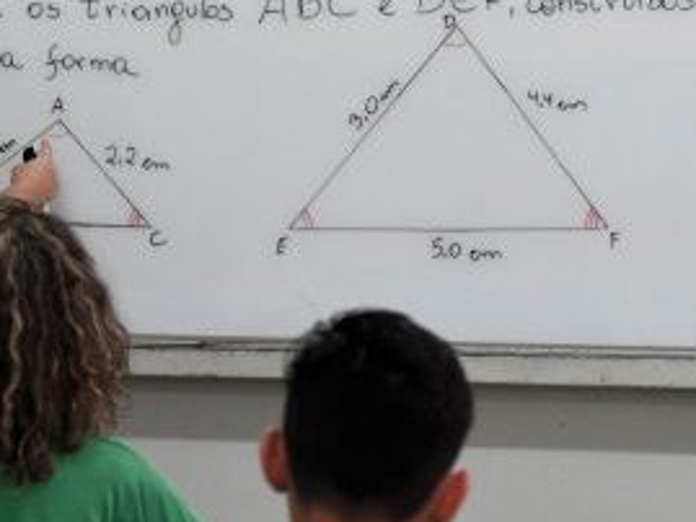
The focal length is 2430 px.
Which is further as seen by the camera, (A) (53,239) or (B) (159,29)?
(B) (159,29)

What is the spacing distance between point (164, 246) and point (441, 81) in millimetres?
604

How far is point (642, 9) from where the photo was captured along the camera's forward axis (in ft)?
14.4

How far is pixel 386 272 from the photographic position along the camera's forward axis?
4506 mm

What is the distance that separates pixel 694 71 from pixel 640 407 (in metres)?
0.62

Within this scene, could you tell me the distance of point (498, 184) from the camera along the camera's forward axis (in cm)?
446

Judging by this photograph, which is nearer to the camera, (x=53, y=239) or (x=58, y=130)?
(x=53, y=239)

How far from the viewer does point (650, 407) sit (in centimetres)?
448

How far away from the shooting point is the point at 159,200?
4.56 metres

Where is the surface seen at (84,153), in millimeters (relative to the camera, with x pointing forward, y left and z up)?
(4578, 499, 204)

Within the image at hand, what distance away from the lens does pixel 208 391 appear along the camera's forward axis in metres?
4.61

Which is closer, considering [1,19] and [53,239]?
[53,239]

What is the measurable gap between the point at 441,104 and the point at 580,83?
10.0 inches

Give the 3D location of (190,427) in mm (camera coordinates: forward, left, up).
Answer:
(4621, 300, -318)

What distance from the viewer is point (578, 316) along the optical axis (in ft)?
14.6

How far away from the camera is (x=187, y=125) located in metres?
4.54

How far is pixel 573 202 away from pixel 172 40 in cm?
80

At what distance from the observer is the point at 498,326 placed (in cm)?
447

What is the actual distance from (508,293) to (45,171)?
0.89m

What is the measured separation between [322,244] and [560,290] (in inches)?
17.5

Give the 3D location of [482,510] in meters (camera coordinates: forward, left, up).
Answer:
(4.54, -0.25, -0.46)
